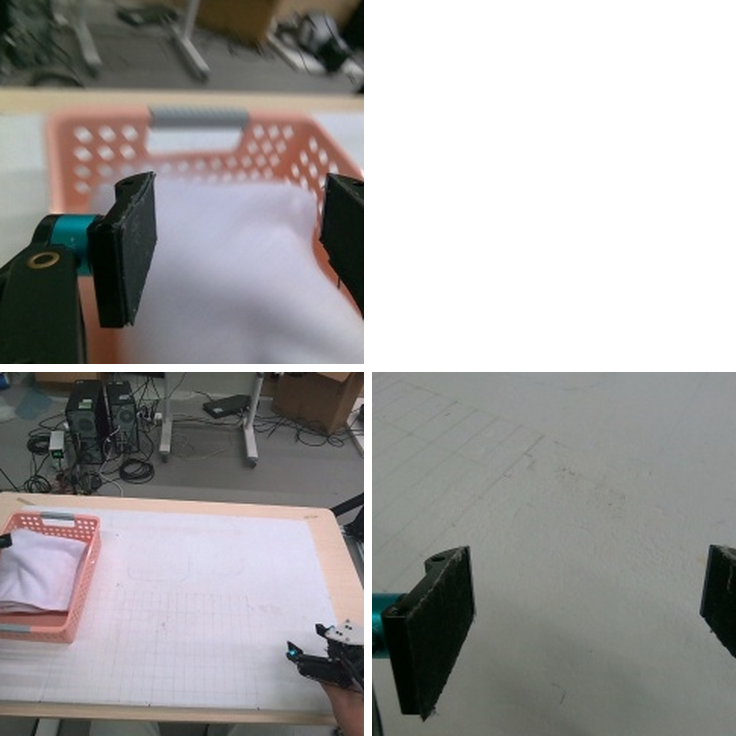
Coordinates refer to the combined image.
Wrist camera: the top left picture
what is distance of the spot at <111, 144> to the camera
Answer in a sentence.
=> Measured from the camera, the spot at <111, 144> is 0.230 metres away.
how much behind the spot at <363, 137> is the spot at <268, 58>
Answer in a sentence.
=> The depth offset of the spot at <268, 58> relative to the spot at <363, 137> is 1.801 metres.
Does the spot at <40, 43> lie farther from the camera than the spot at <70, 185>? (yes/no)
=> yes
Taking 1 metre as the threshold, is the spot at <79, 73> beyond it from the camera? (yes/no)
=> yes
